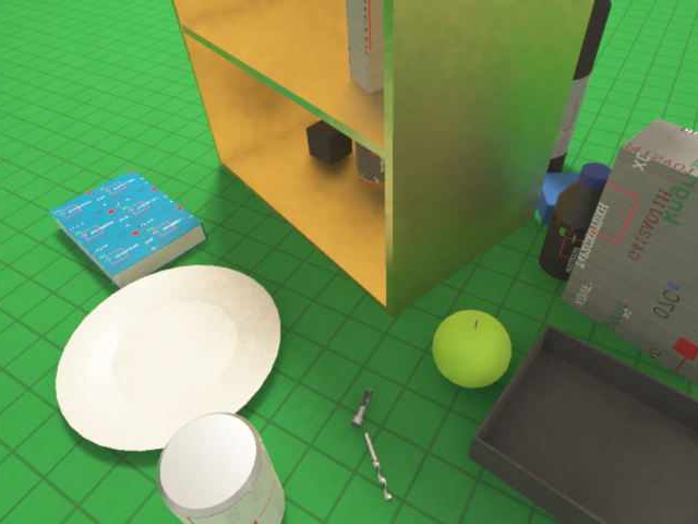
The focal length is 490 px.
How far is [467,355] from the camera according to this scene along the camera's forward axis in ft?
1.460

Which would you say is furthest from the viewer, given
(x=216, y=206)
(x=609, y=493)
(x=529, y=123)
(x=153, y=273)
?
(x=216, y=206)

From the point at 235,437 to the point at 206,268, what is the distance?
0.981ft

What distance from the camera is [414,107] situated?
386 millimetres

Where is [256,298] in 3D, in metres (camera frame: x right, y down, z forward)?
(-0.107, 0.043, 0.573)

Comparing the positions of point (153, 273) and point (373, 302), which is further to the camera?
point (153, 273)

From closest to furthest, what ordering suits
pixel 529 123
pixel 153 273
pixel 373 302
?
pixel 529 123, pixel 373 302, pixel 153 273

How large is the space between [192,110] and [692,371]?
2.858ft

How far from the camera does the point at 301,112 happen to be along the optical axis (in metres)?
0.829

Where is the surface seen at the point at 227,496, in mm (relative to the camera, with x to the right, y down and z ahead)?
(-80, 155, 325)

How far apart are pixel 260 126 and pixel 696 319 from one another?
0.641m

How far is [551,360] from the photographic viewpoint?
50.1cm

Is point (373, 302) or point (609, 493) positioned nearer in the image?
point (609, 493)

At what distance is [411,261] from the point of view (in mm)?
514

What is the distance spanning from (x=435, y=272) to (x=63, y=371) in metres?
0.414

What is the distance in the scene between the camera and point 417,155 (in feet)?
1.381

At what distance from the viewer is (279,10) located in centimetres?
65.0

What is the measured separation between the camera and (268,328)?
54.2 centimetres

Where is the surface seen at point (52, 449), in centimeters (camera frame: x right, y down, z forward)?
(-28.2, 17.8, 47.3)

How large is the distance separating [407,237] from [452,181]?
0.070 m

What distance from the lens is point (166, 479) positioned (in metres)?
0.335

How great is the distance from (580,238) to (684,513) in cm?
27.0
